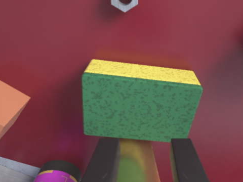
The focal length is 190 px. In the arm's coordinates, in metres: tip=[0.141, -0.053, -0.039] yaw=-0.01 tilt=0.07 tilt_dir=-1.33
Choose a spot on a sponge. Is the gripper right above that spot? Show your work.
Sponge: pixel (138, 101)
Going straight down, the gripper lands at: (144, 89)
Offset right in the picture ≈ -0.005 m
Offset up in the picture ≈ -0.012 m
Picture right, in the arm's axes = (cos(yaw), sin(yaw)) = (cos(-0.01), sin(-0.01)) = (1.000, -0.010)
Picture up, in the arm's axes = (-sin(yaw), cos(yaw)) = (0.010, 1.000)
Move = offset right · picture right + offset up · picture up = -0.005 · (1.000, -0.010) + (-0.012) · (0.010, 1.000) = (-0.005, -0.012) m
Target = tip + move = (0.141, -0.053) + (-0.005, -0.012) = (0.136, -0.065) m
Length of the move = √((-0.005)² + (-0.012)²) = 0.013 m
Lined up (within 0.02 m)? 0.013 < 0.02, so yes
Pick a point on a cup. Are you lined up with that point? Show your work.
Cup: pixel (136, 162)
Going straight down, the gripper lands at: (144, 89)
Offset right in the picture ≈ -0.006 m
Offset up in the picture ≈ -0.065 m
Picture right, in the arm's axes = (cos(yaw), sin(yaw)) = (cos(-0.01), sin(-0.01)) = (1.000, -0.010)
Picture up, in the arm's axes = (-sin(yaw), cos(yaw)) = (0.010, 1.000)
Move = offset right · picture right + offset up · picture up = -0.006 · (1.000, -0.010) + (-0.065) · (0.010, 1.000) = (-0.007, -0.065) m
Target = tip + move = (0.141, -0.053) + (-0.007, -0.065) = (0.134, -0.118) m
Length of the move = √((-0.007)² + (-0.065)²) = 0.065 m
Lined up (within 0.02 m)? 0.065 ≥ 0.02, so no
